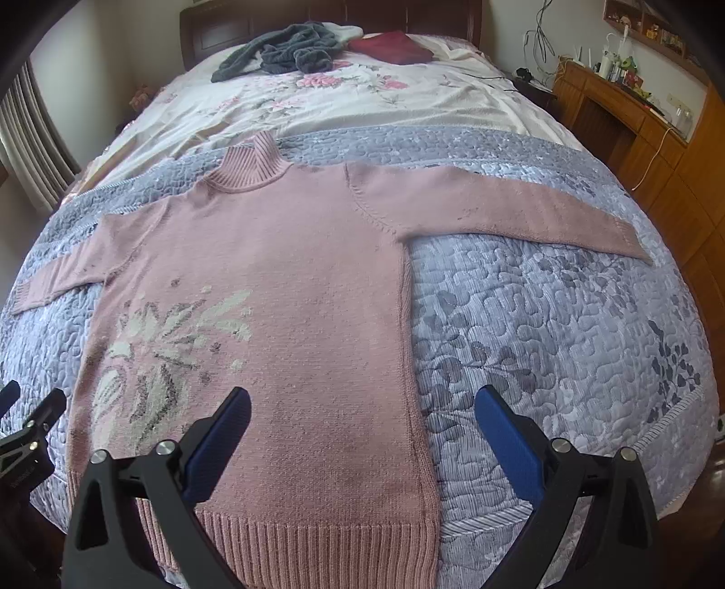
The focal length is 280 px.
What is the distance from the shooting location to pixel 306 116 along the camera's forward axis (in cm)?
54.7

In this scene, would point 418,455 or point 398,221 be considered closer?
point 418,455

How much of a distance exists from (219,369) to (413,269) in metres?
0.23

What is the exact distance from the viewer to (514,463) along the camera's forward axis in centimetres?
7.3

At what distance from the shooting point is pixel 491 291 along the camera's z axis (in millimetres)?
269

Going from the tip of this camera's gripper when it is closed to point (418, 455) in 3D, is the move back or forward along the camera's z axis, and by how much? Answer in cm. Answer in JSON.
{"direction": "forward", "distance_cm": 7.3}

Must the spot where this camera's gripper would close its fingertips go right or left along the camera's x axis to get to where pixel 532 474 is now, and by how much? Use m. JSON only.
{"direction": "right", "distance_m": 0.049}

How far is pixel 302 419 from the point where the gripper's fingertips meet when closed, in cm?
11.8

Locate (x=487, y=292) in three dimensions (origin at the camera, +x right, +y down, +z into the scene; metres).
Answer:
(0.130, -0.017, 0.269)

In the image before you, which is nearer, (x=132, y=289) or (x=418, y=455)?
(x=418, y=455)

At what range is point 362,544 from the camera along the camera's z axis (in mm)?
167

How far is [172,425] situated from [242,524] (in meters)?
0.12

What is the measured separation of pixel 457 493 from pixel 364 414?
11.1 centimetres

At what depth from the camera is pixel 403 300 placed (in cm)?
26.8

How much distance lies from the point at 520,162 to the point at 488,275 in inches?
12.23

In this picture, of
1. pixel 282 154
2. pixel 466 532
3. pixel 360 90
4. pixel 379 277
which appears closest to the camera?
pixel 466 532

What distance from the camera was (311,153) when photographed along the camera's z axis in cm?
46.3

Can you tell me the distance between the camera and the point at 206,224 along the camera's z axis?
364 mm

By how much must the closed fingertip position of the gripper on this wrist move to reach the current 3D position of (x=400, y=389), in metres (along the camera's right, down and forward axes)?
(0.030, 0.031, 0.097)

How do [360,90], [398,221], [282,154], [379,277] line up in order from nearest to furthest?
[379,277] < [398,221] < [282,154] < [360,90]

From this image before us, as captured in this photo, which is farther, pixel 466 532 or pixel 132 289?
pixel 132 289

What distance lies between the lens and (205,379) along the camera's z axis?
23.5 centimetres

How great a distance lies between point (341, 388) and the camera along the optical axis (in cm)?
23.3

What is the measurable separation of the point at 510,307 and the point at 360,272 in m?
0.16

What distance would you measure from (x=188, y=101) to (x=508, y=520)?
4.392 feet

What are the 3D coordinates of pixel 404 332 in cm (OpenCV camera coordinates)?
(3.8, 2.2, 25.2)

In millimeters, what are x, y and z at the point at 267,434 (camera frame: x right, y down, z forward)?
(-82, 107, 210)
